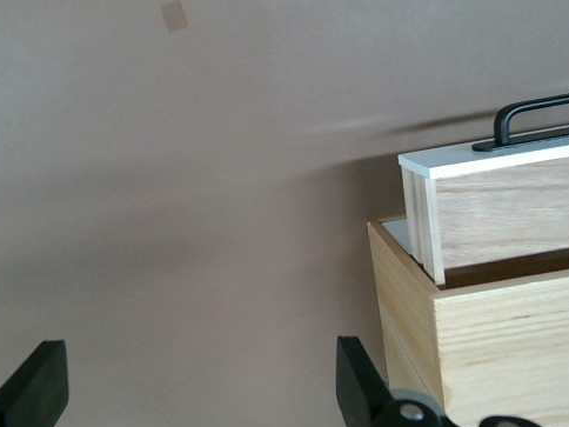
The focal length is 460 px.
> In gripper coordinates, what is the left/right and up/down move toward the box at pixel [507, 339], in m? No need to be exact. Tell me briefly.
The gripper should go 0.23 meters right and 0.09 meters down.
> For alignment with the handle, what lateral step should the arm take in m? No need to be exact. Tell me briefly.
Estimate: 0.24 meters right.
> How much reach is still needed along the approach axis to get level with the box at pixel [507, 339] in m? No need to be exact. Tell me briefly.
0.19 meters ahead.
